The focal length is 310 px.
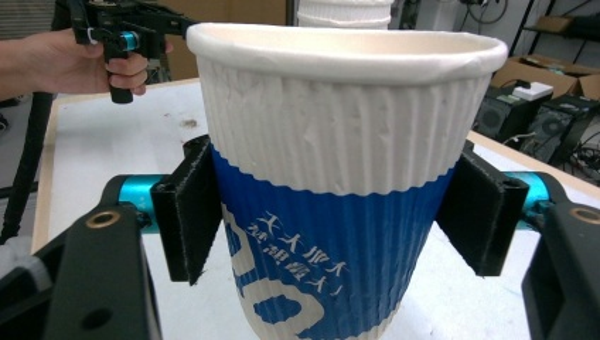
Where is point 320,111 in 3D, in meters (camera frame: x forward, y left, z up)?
(0.055, -0.004, 0.010)

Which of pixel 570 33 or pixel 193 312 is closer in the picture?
pixel 193 312

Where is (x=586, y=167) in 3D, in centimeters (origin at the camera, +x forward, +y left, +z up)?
(154.1, -144.5, 0.7)

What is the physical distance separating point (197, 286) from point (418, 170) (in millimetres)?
215

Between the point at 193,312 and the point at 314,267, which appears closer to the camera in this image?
the point at 314,267

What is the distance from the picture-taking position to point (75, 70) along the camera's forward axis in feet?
1.104

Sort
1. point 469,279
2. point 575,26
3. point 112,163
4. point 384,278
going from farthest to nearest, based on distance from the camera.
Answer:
point 575,26 → point 112,163 → point 469,279 → point 384,278

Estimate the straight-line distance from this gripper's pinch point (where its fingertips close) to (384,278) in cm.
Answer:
4.1

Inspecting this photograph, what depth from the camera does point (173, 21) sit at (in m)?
0.334

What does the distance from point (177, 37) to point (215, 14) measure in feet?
0.851

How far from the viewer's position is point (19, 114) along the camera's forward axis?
1834mm

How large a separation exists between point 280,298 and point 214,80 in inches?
2.34

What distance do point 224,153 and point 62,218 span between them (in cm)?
30.1

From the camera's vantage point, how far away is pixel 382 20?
237 mm

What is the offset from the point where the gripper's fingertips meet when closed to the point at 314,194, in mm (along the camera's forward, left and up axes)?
(-47, 6, 1)

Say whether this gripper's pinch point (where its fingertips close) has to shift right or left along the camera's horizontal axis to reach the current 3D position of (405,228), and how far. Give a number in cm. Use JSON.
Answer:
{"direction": "right", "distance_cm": 1.7}

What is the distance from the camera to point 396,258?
3.13 inches

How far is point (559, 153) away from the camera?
1.459 m

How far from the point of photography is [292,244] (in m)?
0.074

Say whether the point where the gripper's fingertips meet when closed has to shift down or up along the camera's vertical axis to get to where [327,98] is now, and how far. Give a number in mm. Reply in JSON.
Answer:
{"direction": "up", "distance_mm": 19}

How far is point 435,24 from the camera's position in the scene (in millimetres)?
2719

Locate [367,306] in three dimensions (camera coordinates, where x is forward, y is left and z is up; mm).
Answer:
(85, -19, -38)

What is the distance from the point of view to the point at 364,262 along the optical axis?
0.075m

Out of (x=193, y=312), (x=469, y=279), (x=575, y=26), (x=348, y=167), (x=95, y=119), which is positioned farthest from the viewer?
(x=575, y=26)

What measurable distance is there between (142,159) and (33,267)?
0.340 meters

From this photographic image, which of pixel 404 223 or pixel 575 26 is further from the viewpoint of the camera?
pixel 575 26

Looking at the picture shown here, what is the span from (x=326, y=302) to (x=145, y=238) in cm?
23.7
